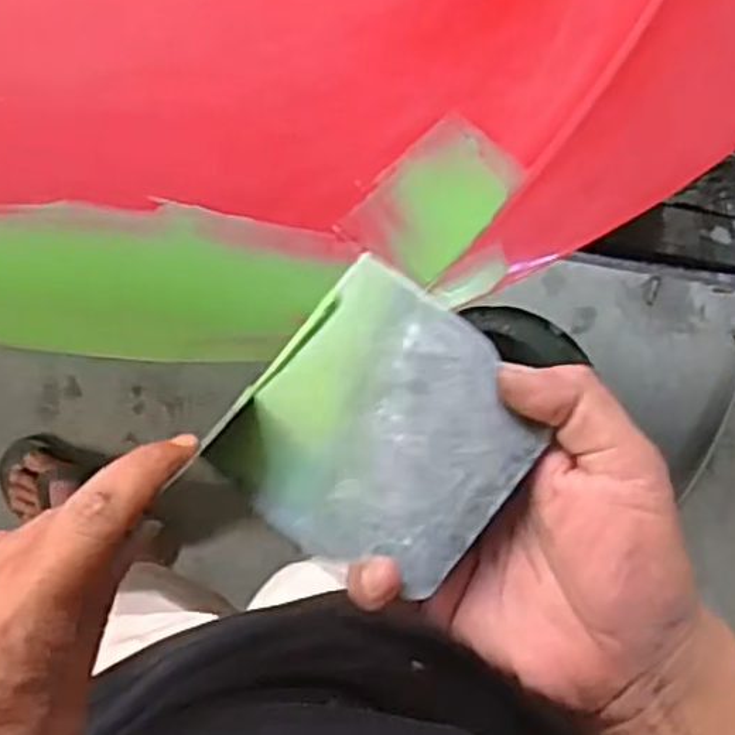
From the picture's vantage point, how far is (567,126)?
23.09 inches

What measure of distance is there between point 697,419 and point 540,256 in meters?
0.904

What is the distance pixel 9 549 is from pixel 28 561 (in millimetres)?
13

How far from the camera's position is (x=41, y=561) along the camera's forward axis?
28.5 centimetres

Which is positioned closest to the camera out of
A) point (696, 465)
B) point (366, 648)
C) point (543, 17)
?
point (366, 648)

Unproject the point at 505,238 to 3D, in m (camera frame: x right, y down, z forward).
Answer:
(0.092, -0.086, 0.596)

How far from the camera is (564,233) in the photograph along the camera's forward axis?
0.617 metres

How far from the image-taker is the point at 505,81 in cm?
58.0

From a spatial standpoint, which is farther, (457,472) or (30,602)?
(457,472)

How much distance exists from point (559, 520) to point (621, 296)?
1109 mm

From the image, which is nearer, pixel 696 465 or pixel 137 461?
pixel 137 461

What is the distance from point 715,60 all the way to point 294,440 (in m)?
0.430

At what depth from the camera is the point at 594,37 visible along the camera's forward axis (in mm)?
581

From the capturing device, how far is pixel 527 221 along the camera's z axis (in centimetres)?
60.0

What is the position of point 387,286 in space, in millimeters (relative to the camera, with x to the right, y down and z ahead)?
(8, -32, 354)

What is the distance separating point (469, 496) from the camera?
329mm

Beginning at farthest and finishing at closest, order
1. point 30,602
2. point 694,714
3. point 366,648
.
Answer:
point 366,648
point 694,714
point 30,602

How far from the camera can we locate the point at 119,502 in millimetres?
294

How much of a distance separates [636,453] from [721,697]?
0.095 metres

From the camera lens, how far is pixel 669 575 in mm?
310

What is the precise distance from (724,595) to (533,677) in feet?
3.957

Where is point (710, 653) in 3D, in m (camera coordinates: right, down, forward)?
(0.125, 0.104, 0.325)

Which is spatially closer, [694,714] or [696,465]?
[694,714]
